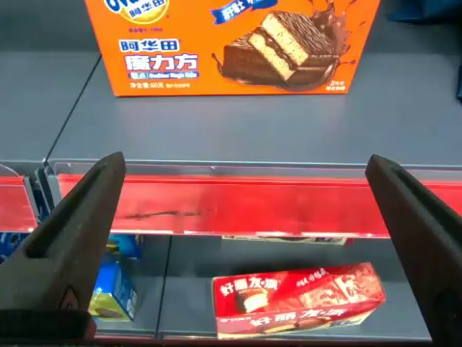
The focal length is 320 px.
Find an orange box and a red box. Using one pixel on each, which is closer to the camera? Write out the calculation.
Orange box: at (209, 47), depth ≈ 20.7 cm
Red box: at (272, 303), depth ≈ 43.4 cm
Comparison: 20.7 < 43.4
Closer: orange box
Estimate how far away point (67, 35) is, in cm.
28.9
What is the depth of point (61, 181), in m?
0.195
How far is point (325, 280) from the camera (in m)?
0.450
